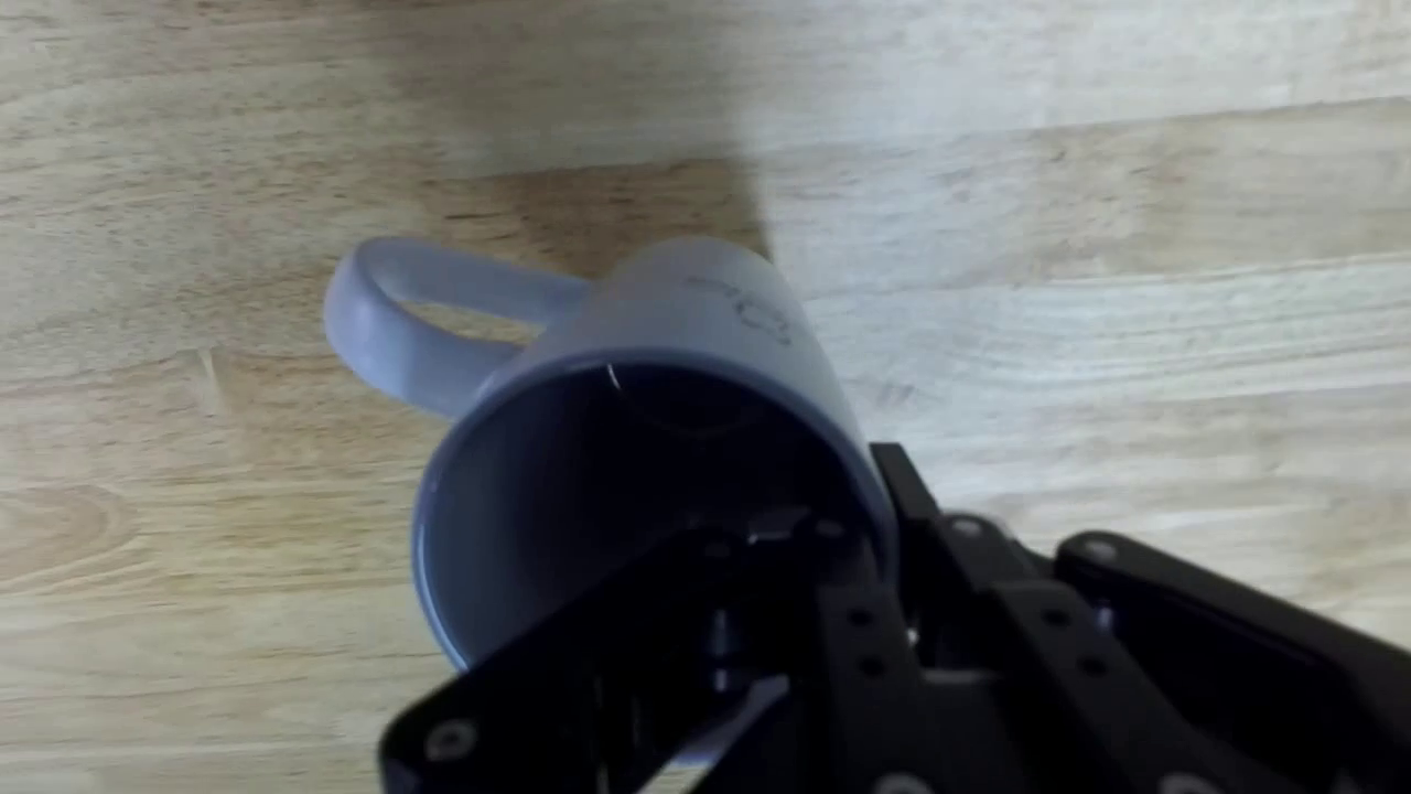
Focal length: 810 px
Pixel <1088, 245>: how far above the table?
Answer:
About 0.0 cm
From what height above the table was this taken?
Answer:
About 26.7 cm
